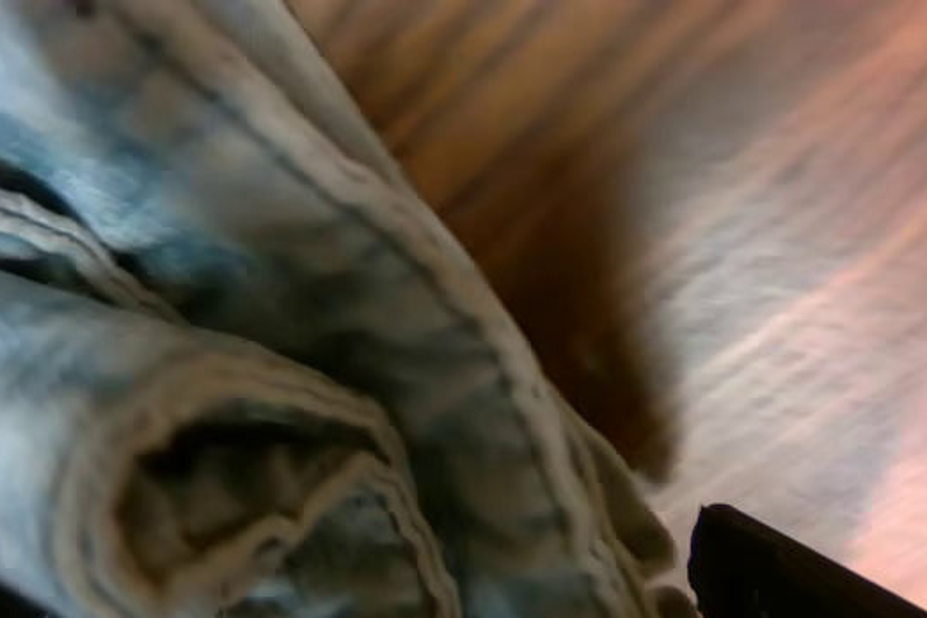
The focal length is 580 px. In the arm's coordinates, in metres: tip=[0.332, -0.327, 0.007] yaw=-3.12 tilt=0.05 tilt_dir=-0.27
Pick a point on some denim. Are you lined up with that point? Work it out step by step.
Denim: at (142, 189)
Spot straight below the gripper: (413, 525)
Offset right in the picture ≈ -0.034 m
Offset up in the picture ≈ 0.056 m
Picture right, in the arm's axes = (cos(yaw), sin(yaw)) = (cos(-3.12), sin(-3.12)) = (-1.000, -0.022)
Picture up, in the arm's axes = (-sin(yaw), cos(yaw)) = (0.022, -1.000)
Move = offset right × picture right + offset up × picture up = -0.034 × (-1.000, -0.022) + 0.056 × (0.022, -1.000) = (0.035, -0.055) m
Target = tip + move = (0.332, -0.327) + (0.035, -0.055) = (0.367, -0.382) m
Distance to move = √(0.035² + (-0.055)²) = 0.065 m
Lined up (within 0.02 m)? 0.065 ≥ 0.02, so no
